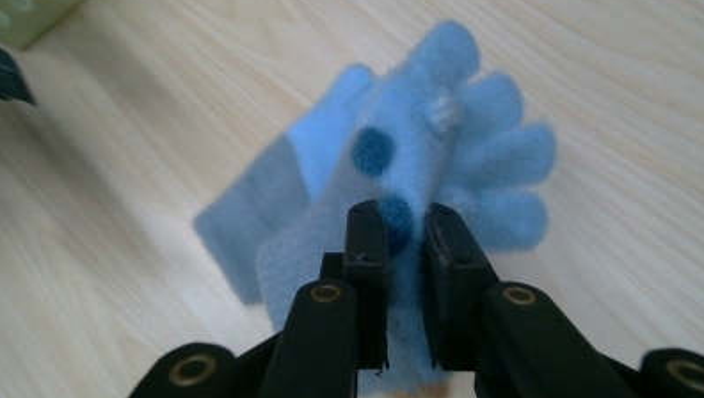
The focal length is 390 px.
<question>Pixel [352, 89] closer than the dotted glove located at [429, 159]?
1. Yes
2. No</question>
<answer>2</answer>
